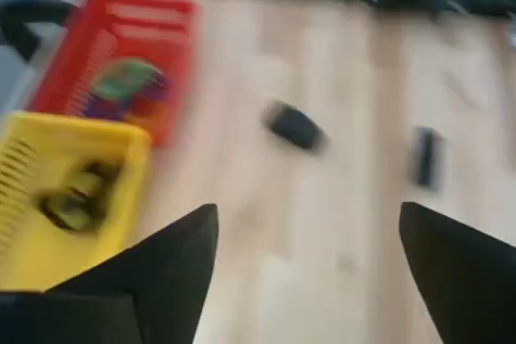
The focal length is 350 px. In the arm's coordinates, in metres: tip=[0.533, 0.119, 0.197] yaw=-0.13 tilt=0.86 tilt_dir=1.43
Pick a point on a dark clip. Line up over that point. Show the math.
Dark clip: pixel (79, 198)
Spot straight below the gripper: (293, 296)
Offset right in the image ≈ -0.179 m
Offset up in the image ≈ 0.071 m
Image right, in the arm's axes = (cos(yaw), sin(yaw)) = (cos(-0.13), sin(-0.13)) = (0.992, -0.130)
Image up, in the arm's axes = (-sin(yaw), cos(yaw)) = (0.130, 0.992)
Move = offset right * image right + offset up * image up = -0.179 * (0.992, -0.130) + 0.071 * (0.130, 0.992) = (-0.168, 0.094) m
New position = tip + move = (0.533, 0.119) + (-0.168, 0.094) = (0.365, 0.213) m
Distance to move = sqrt((-0.168)^2 + 0.094^2) = 0.193 m
Lined up before moving (within 0.02 m)? 0.193 >= 0.02, so no
